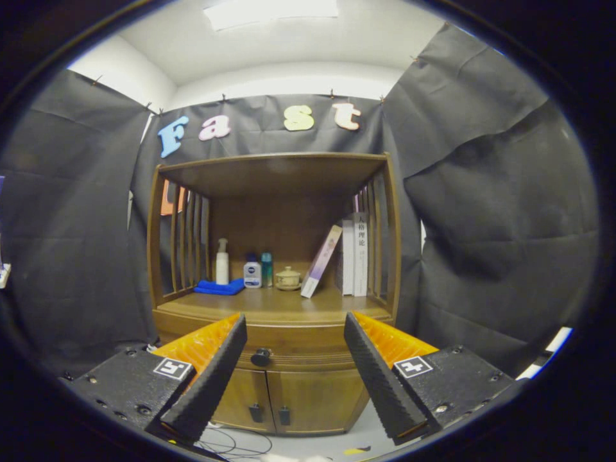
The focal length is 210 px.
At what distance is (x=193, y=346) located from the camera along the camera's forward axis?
83 mm

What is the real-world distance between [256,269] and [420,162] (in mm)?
970

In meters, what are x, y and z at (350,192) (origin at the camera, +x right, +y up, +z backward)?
(0.147, 0.152, -0.686)

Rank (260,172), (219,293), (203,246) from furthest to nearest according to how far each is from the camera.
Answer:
1. (203,246)
2. (219,293)
3. (260,172)

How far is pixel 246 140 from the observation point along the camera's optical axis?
3.613 feet

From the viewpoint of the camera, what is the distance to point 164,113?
108.3 centimetres

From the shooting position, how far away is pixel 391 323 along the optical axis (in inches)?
14.07

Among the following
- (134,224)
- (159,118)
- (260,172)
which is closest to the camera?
(260,172)

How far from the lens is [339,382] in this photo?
1.086 feet

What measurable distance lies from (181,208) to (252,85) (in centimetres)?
143.9

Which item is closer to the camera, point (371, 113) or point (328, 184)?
point (328, 184)

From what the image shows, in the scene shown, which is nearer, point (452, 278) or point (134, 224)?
point (452, 278)

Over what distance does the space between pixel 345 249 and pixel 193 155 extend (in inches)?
44.95

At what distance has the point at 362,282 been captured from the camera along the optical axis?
54.4 cm

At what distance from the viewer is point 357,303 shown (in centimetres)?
48.3

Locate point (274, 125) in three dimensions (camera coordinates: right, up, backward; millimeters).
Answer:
(-200, 758, -1119)

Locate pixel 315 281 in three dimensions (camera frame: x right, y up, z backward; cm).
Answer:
(2.1, -15.9, -55.5)

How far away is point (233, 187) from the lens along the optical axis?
59.1 cm

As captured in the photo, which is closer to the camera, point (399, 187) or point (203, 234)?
point (203, 234)

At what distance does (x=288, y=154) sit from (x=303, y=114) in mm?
994

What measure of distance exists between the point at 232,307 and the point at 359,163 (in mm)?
496

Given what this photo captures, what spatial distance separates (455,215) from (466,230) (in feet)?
0.31

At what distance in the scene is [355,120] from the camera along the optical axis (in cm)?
112.7
